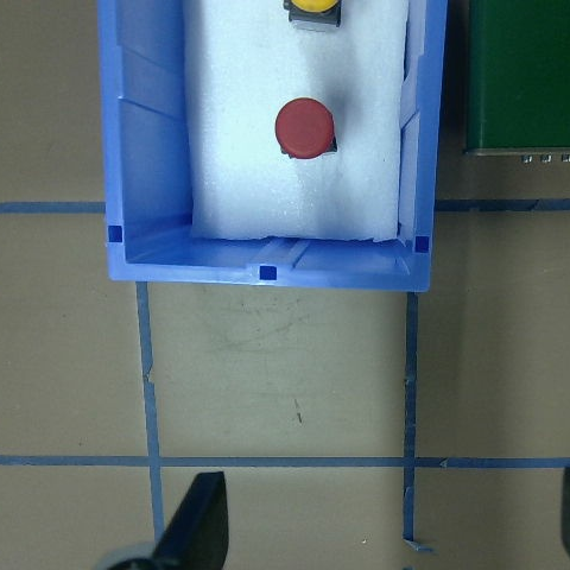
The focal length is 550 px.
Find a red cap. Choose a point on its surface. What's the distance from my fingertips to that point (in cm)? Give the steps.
Where the fingertips would meet: pixel (390, 484), depth ≈ 16.0 cm
Red cap: pixel (303, 121), depth ≈ 35.1 cm
Forward = object depth − fingertip depth = 35.1 − 16.0 = 19.1 cm
Right of the fingertips ≈ -4.1 cm
Down from the fingertips ≈ -16.3 cm
Straight-line distance = √(forward² + right² + down²) = √(19.1² + (-4.1)² + (-16.3)²) = 25.4 cm
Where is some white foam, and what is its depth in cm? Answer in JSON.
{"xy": [251, 62], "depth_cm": 41.7}
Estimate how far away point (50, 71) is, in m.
0.451
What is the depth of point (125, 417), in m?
0.506
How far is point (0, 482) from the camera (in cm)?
52.0
